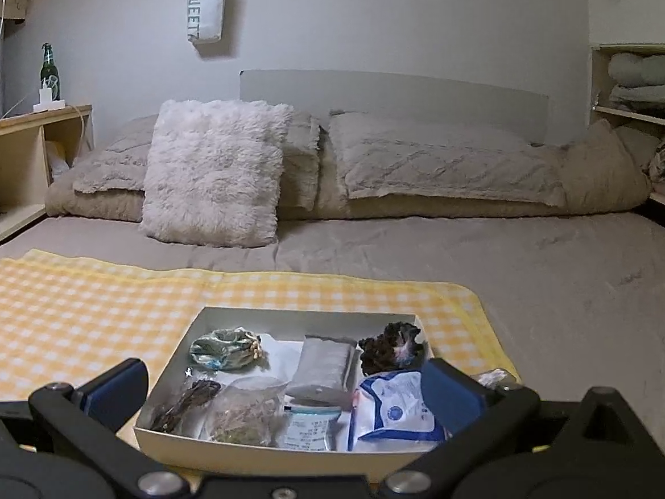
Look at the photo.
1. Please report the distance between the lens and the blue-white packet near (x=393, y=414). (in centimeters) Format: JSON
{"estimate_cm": 40.3}
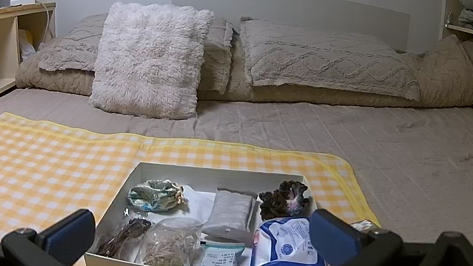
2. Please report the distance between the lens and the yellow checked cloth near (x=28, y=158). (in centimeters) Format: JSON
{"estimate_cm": 69.0}
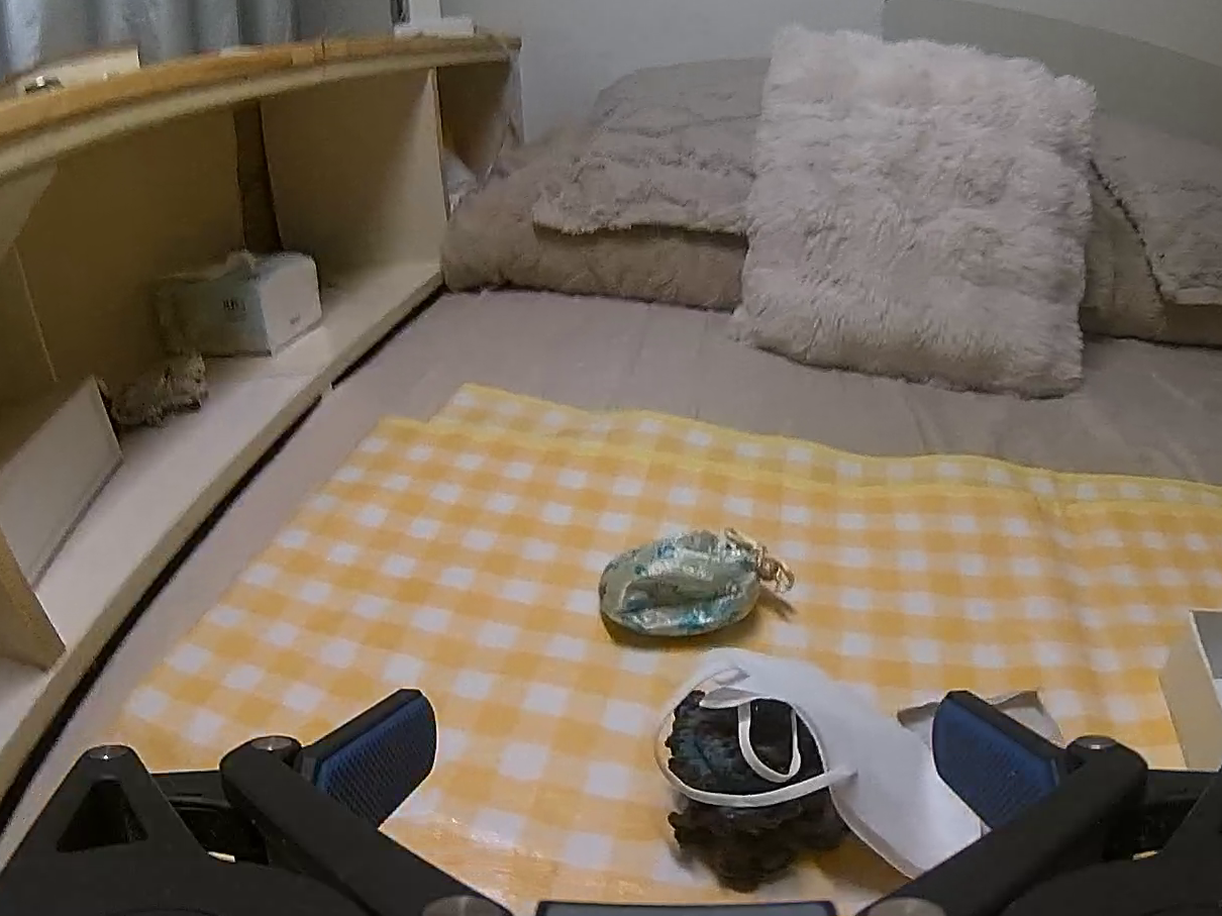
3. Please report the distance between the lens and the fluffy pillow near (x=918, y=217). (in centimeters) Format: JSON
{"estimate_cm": 64.3}
